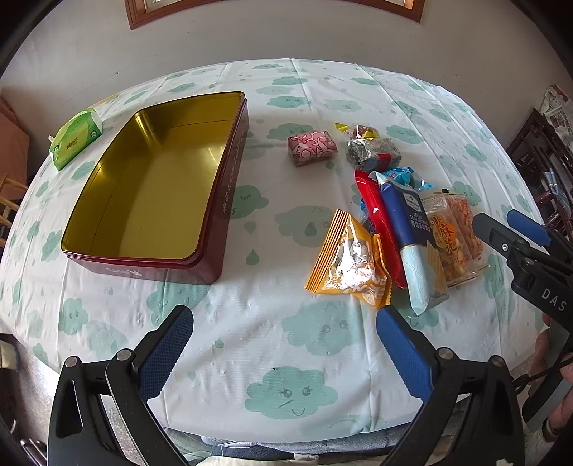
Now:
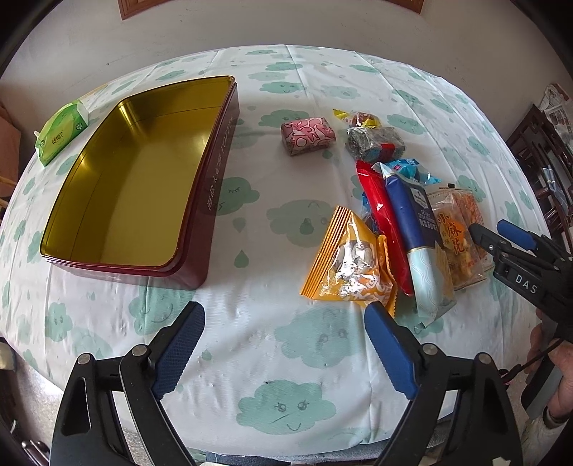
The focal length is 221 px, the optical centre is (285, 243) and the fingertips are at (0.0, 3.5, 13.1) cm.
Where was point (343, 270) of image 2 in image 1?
[342, 265]
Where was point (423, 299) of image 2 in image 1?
[415, 291]
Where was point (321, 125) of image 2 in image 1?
[324, 138]
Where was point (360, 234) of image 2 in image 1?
[356, 233]
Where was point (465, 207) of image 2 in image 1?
[458, 210]
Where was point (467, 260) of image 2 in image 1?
[459, 258]
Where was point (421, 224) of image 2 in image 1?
[412, 225]
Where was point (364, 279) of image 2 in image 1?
[361, 273]
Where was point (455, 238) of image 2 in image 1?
[447, 239]
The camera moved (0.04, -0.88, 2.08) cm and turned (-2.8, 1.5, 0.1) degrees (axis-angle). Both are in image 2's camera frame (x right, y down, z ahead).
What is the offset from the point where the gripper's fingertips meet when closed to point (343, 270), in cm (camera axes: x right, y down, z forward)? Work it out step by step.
Same point in image 1: (342, 265)
Lens distortion: small
Without the rotation = (342, 265) rotated by (2.8, -1.5, -0.1) degrees = (336, 254)
Parallax in y = 254 - 270 = -16 px
Pixels from centre = 254 - 243 = 11 px
Depth = (focal length × move down - pixels from centre × move ahead) / parallax = (221 × (-0.88) - 11 × 2.08) / (-16) = (-194.48 - 22.88) / (-16) = -217.36 / (-16) = 13.6 cm
Right of the camera = (x - centre x) × depth / focal length = (343 - 285) × 13.6 / 221 = 3.6 cm
Down from the camera = (y - centre y) × depth / focal length = (270 - 243) × 13.6 / 221 = 1.7 cm
Offset = (right, down, depth) - fingertips = (3.6, 1.7, 13.6) - (0.0, 3.5, 13.1) = (3.6, -1.8, 0.5) cm
Between the fingers? maybe
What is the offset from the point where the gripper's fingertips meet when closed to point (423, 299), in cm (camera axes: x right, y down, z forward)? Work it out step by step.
Same point in image 1: (415, 291)
Lens distortion: too large to triangulate
Depth by eye ≈ 12.0 cm
Right of the camera ≈ 8.9 cm
Down from the camera ≈ 3.6 cm
Offset = (right, down, depth) - fingertips = (8.9, 3.6, 12.0) - (0.0, 3.5, 13.1) = (8.9, 0.1, -1.1) cm
Between the fingers? no
